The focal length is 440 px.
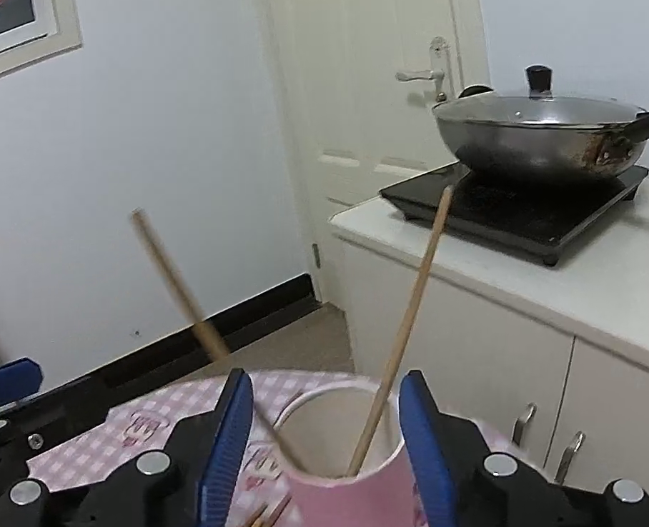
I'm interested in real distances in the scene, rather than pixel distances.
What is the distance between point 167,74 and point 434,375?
137.6 centimetres

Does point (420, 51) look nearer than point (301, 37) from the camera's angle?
Yes

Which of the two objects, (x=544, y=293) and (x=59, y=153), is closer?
(x=544, y=293)

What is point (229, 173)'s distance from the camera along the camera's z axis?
165.1cm

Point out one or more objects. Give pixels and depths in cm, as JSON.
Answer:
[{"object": "cup", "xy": [354, 513], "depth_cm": 22.0}]

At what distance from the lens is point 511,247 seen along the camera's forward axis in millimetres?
460

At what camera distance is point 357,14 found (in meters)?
1.096

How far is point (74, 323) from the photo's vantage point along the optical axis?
146.8 cm

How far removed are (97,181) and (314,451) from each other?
4.698 feet

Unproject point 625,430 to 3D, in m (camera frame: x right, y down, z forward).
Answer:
(0.284, 0.156, 0.324)

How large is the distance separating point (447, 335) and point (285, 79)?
131.0 cm

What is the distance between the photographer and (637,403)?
0.307 meters

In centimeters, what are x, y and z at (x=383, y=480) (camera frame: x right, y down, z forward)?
(3.2, 11.6, 21.5)

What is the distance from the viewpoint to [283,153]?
1.743m

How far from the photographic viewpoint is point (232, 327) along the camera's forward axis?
183.5 cm

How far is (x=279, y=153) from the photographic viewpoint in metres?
1.735

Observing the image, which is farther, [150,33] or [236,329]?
[236,329]

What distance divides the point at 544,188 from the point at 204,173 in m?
1.338
